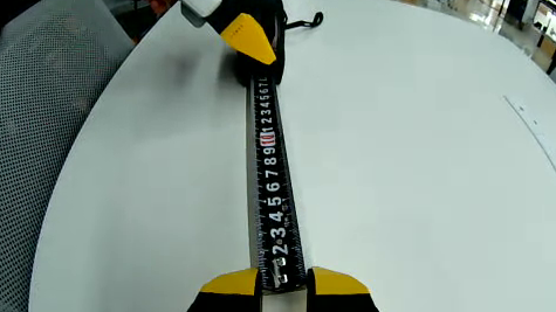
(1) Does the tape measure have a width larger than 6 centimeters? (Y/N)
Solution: N.
